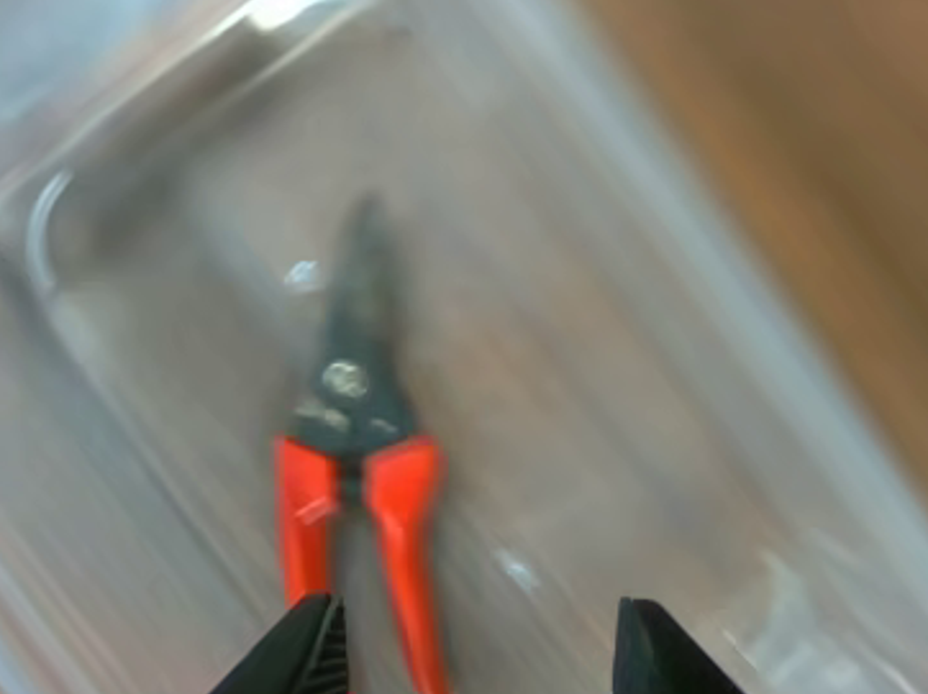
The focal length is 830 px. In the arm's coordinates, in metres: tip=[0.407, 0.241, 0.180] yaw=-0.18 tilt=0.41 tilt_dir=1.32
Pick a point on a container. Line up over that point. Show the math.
Container: pixel (37, 131)
Spot straight below the gripper: (467, 422)
Gap right in the image ≈ -0.146 m
Gap up in the image ≈ 0.097 m
Image right, in the arm's axes = (cos(yaw), sin(yaw)) = (cos(-0.18), sin(-0.18)) = (0.984, -0.179)
Image up, in the arm's axes = (-sin(yaw), cos(yaw)) = (0.179, 0.984)
Move = gap right × image right + gap up × image up = -0.146 × (0.984, -0.179) + 0.097 × (0.179, 0.984) = (-0.126, 0.122) m
Target = tip + move = (0.407, 0.241) + (-0.126, 0.122) = (0.281, 0.363) m
Distance to move = √((-0.126)² + 0.122²) = 0.175 m
Lined up to begin with (within 0.02 m)? 0.175 ≥ 0.02, so no
